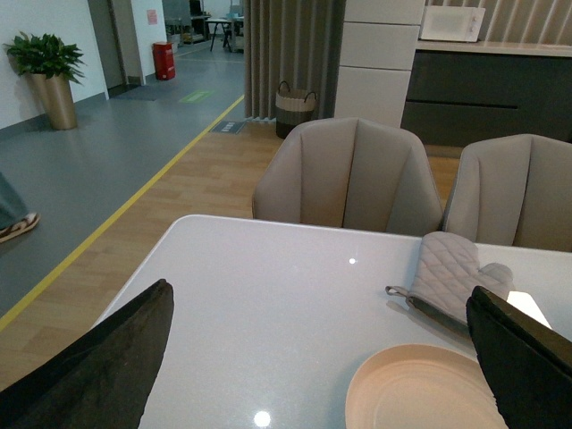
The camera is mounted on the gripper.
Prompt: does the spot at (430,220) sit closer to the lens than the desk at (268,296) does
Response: no

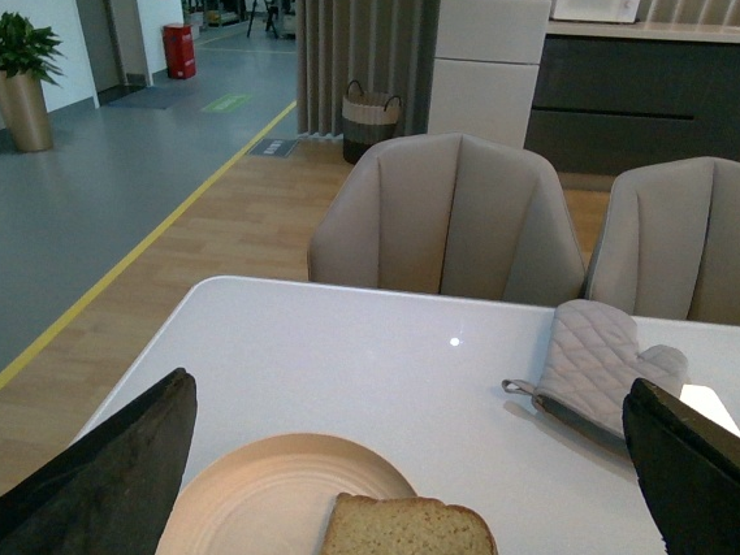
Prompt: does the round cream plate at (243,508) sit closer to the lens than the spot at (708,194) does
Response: yes

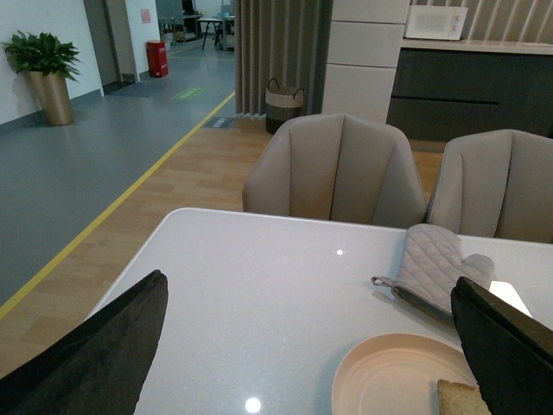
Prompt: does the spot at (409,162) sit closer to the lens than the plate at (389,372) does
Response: no

